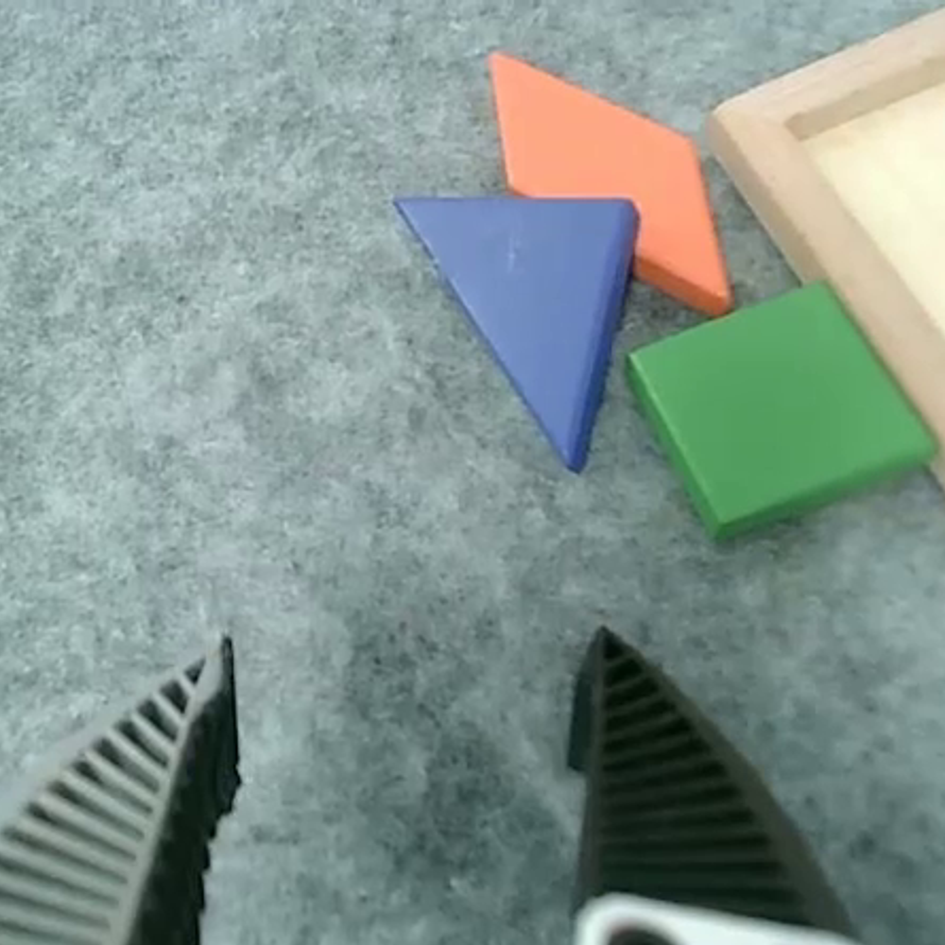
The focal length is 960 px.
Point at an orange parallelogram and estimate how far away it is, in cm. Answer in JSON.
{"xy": [606, 151], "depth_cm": 18.4}
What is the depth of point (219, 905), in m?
0.155
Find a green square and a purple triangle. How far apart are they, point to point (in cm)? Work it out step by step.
Green square: pixel (776, 404), depth ≈ 15.8 cm
Purple triangle: pixel (542, 285), depth ≈ 17.3 cm
Offset across the image ≈ 4.2 cm
Depth offset = 17.3 - 15.8 = 1.5 cm
Total distance = √(offset across the image² + depth offset²) = √(4.2² + 1.5²) = 4.5 cm
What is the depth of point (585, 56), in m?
0.205
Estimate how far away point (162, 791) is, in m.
0.100
